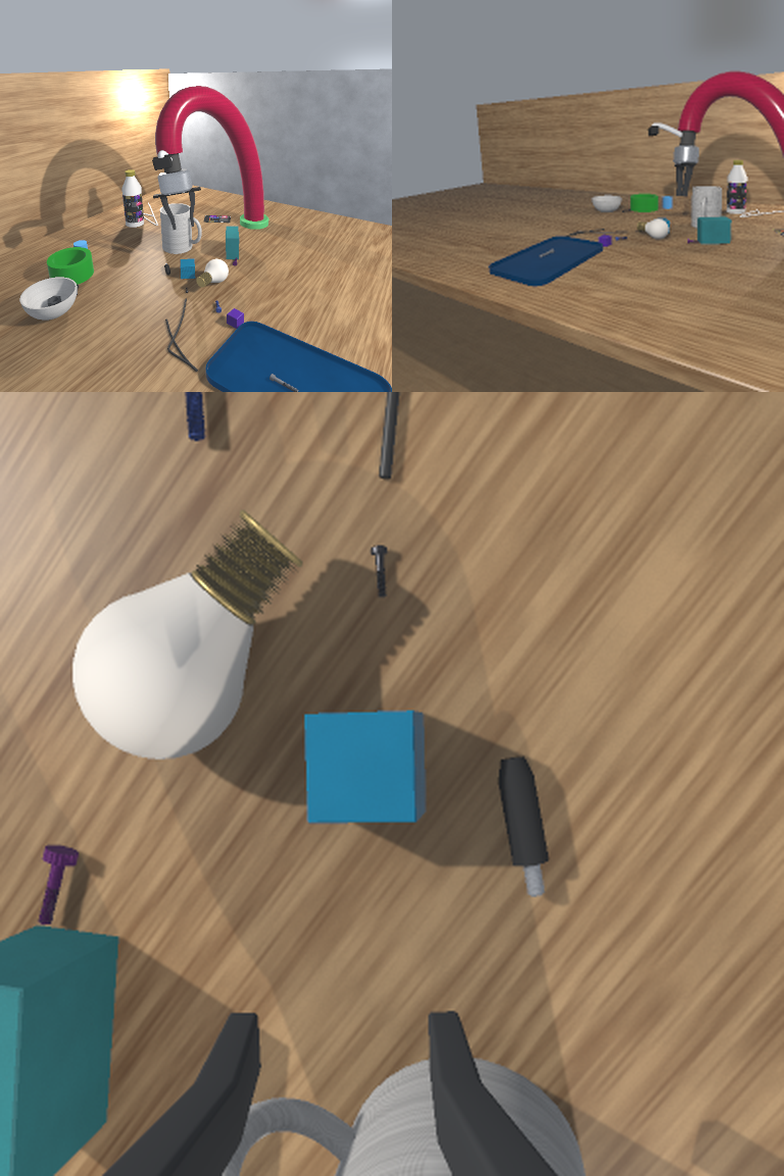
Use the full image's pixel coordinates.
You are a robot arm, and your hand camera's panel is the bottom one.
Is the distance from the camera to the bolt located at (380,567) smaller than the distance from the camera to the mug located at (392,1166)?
no
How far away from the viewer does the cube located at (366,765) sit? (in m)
approx. 0.238 m
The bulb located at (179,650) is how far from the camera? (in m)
approx. 0.228 m
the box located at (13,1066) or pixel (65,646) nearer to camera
the box located at (13,1066)
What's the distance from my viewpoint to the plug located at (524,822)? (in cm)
approx. 25.5 cm
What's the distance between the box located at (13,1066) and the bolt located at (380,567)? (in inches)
approx. 7.7 in
